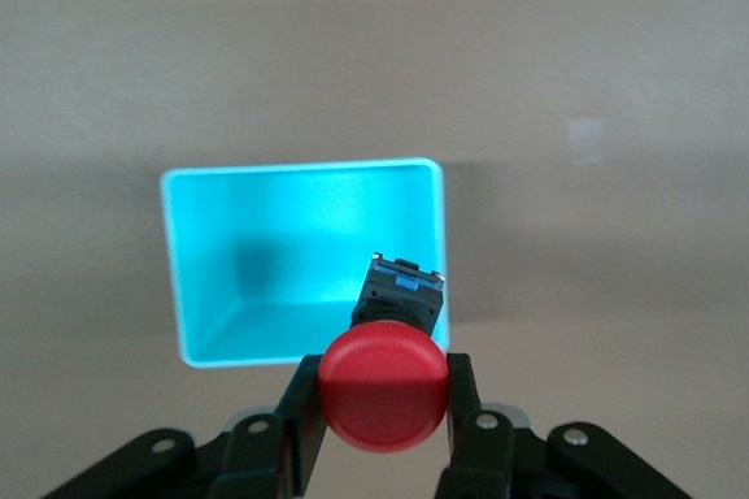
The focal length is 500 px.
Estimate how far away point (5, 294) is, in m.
0.330
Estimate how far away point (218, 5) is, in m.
0.311
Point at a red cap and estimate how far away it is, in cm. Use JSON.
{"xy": [383, 374], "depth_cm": 13.8}
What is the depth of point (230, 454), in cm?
10.6
